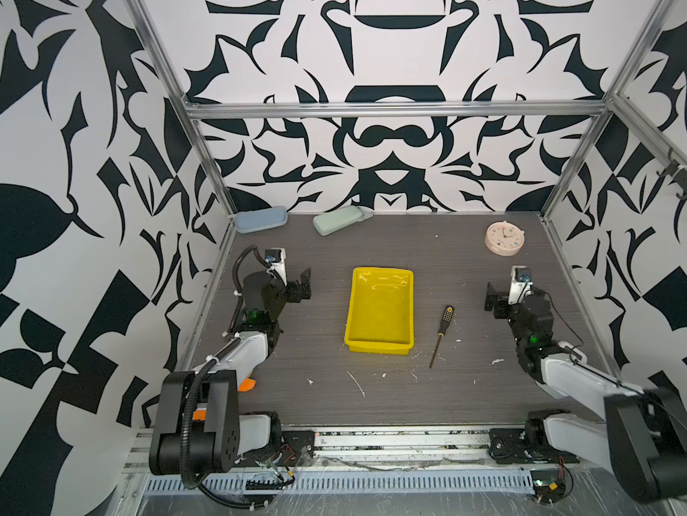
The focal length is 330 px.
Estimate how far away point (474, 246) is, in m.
1.144
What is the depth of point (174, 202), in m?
0.934
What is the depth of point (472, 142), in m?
1.061
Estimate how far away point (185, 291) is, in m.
0.961
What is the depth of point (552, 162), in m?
1.120
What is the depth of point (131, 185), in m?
0.768
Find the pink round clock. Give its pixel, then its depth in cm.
(505, 238), 112.9 cm
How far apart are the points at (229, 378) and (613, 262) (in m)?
1.002
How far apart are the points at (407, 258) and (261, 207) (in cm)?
58.5
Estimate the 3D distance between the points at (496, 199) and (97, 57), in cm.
118.7
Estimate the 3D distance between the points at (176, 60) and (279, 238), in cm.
58.3
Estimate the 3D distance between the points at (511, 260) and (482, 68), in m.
0.599
